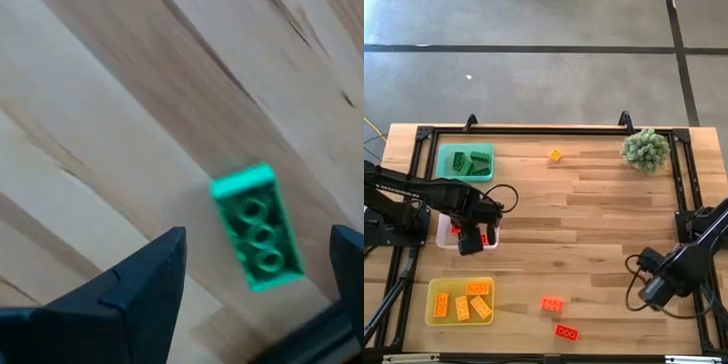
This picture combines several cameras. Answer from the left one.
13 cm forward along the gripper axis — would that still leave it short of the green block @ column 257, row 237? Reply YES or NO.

NO

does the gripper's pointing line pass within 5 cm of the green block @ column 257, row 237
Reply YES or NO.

YES

